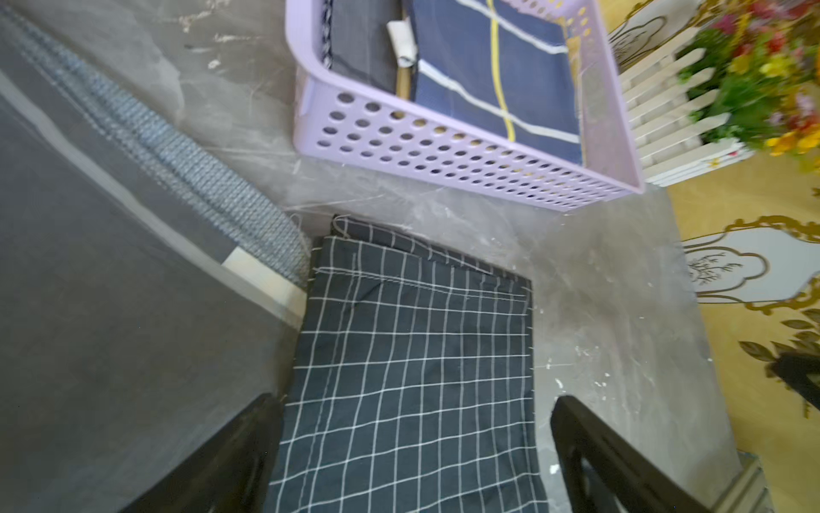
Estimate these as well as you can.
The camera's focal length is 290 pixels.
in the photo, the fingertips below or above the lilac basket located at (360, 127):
below
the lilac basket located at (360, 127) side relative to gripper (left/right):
left
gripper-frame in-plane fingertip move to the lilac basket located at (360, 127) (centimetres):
3.1 to the left, 7.2 up
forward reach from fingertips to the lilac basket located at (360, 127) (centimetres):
12.0
